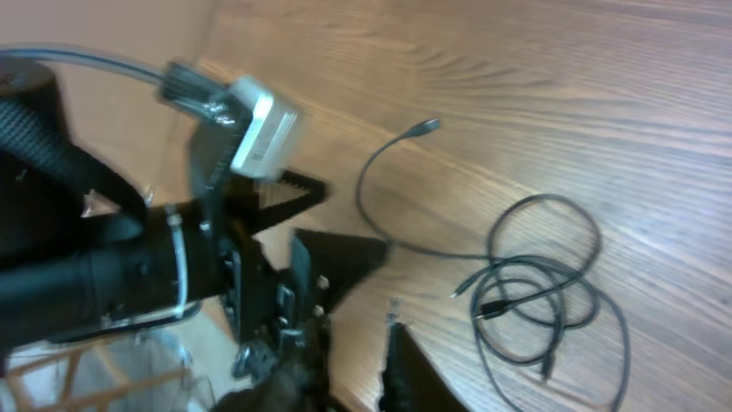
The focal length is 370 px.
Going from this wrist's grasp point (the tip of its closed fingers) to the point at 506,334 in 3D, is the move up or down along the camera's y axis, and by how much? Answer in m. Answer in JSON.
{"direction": "down", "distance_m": 0.111}

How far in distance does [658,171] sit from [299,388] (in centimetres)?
42.2

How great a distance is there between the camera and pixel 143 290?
17.7cm

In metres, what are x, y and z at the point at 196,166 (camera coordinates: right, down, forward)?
(-0.089, -0.020, 0.198)

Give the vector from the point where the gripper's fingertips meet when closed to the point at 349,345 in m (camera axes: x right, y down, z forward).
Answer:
(-0.018, 0.160, 0.419)

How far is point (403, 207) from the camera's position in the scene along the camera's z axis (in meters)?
0.489

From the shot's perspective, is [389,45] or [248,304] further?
[389,45]

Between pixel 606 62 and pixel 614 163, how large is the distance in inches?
4.22

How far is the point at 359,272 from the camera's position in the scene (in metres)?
0.227

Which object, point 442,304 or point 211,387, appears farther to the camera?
point 211,387

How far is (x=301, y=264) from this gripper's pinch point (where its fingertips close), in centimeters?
9.6

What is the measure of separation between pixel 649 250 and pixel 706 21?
0.221 meters

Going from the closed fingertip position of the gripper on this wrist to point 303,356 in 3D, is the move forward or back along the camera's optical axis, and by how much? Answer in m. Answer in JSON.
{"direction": "back", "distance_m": 0.022}

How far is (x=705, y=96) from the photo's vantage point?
0.341m

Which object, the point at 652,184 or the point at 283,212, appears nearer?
the point at 283,212

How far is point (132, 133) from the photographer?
0.727 m

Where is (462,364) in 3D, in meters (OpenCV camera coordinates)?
(0.117, 0.188, 0.433)

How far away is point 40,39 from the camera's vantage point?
574mm

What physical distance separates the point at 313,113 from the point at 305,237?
1.390 ft

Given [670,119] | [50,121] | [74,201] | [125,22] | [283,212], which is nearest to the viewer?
[50,121]

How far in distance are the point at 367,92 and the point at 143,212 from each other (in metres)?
0.405

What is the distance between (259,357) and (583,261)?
46.4cm

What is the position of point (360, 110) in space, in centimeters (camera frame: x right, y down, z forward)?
(-0.3, -13.5, 53.7)

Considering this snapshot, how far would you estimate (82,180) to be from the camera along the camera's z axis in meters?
0.152

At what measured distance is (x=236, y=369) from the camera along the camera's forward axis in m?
0.583

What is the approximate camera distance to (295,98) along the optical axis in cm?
60.4

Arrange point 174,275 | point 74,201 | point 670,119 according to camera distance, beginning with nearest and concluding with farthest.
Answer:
1. point 74,201
2. point 174,275
3. point 670,119
